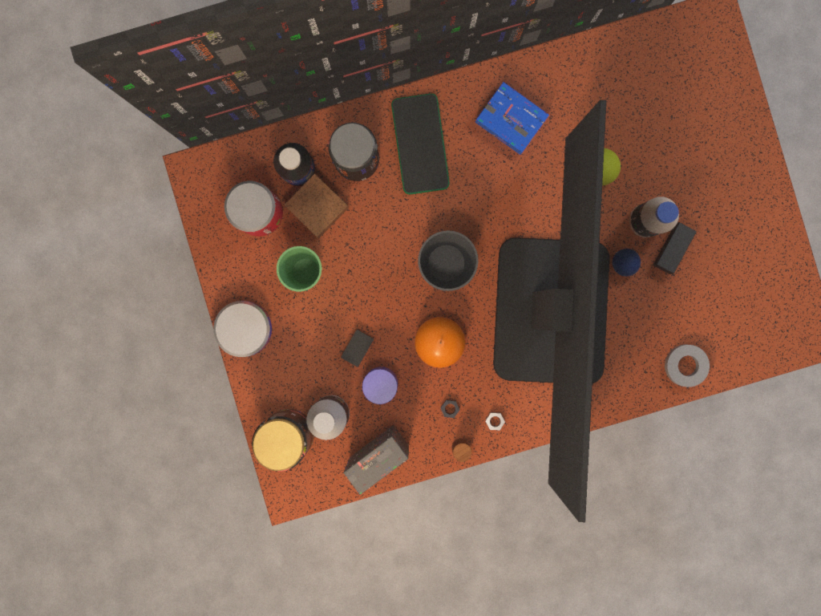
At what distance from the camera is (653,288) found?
1.795m

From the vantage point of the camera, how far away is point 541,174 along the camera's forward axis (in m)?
1.796

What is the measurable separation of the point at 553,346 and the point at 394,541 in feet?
3.069

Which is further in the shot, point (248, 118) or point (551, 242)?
point (248, 118)

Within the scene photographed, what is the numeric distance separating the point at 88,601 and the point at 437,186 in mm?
1361

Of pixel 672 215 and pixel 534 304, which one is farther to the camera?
pixel 534 304

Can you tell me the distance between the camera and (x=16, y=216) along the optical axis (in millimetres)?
2565

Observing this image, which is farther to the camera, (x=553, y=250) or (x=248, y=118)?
(x=248, y=118)

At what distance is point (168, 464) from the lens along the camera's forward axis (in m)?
2.563

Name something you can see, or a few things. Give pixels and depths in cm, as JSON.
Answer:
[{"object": "box", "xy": [377, 459], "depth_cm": 162.5}, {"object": "can", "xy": [242, 329], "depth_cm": 176.0}]

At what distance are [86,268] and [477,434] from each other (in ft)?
3.795

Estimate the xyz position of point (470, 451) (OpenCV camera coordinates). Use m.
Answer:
(0.088, 0.212, 1.727)

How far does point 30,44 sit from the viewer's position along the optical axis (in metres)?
2.566

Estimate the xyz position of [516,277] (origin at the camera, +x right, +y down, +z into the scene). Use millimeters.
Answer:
(163, -47, 1785)

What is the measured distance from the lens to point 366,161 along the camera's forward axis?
1.646 meters

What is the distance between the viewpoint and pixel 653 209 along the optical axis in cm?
166.5

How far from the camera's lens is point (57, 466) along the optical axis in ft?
8.410

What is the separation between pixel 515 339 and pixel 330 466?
1.128ft
